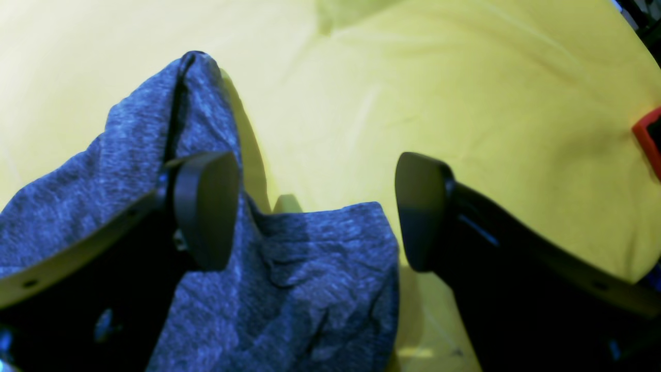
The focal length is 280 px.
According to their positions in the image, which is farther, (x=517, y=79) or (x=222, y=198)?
(x=517, y=79)

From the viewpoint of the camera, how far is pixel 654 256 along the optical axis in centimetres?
15.3

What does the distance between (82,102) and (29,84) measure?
44 millimetres

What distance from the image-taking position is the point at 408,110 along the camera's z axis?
169 millimetres

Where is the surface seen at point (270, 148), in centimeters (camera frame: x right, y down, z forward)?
(-3.6, -2.3, 16.9)

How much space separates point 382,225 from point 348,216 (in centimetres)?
1.8

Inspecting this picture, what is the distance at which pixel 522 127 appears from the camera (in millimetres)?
164

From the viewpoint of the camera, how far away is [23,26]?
0.194 meters

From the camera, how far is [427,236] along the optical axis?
8.1 cm

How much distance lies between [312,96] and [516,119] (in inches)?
4.78

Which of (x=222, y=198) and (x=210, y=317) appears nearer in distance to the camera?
(x=222, y=198)

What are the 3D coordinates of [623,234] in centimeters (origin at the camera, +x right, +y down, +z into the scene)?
(16.2, 2.7, 15.5)

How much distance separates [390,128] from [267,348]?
0.136m

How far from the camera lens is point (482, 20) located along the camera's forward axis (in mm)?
175

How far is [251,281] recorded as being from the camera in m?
0.143

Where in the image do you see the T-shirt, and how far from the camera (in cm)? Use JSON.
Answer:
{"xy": [309, 268], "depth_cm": 14.8}

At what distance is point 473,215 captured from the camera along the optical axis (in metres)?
0.068
